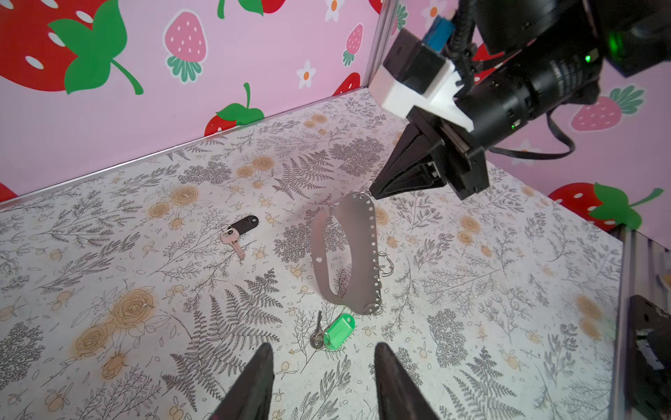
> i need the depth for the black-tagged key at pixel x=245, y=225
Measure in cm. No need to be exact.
That's 36 cm.
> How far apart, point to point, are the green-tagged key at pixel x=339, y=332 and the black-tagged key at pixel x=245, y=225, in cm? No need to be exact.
That's roughly 20 cm.
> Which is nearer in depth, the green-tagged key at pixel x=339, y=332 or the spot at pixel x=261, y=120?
Looks like the green-tagged key at pixel x=339, y=332.
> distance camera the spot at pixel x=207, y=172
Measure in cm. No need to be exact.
That's 42 cm.
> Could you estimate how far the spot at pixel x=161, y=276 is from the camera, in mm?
302 mm or so.
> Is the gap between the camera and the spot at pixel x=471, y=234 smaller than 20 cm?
no
